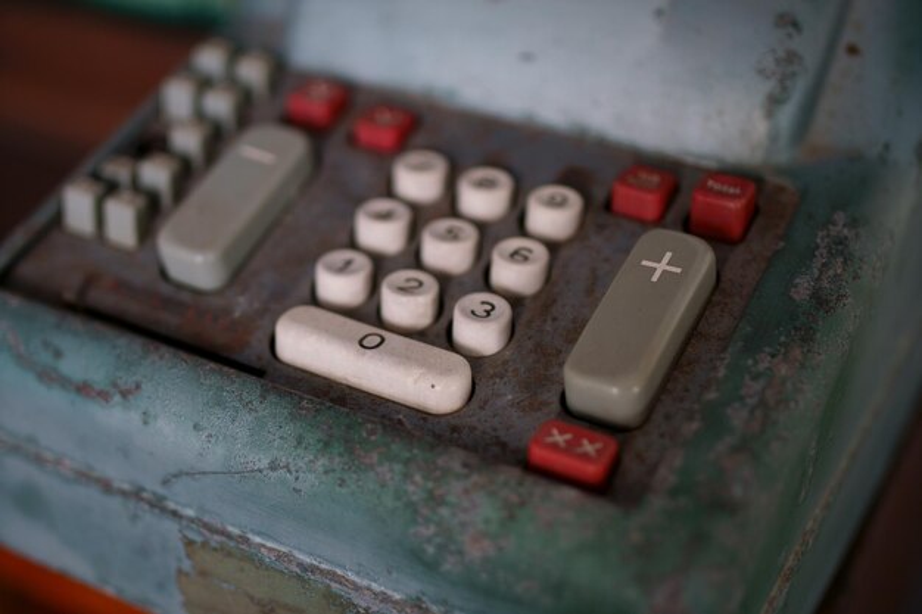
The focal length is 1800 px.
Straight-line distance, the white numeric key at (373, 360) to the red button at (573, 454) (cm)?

That's roughly 6.1 cm.

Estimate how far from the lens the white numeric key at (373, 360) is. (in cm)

Looks like 46.5 cm.

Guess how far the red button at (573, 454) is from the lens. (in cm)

I'd say 43.6 cm.

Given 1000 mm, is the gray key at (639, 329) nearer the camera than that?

Yes

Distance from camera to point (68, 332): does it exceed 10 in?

Yes

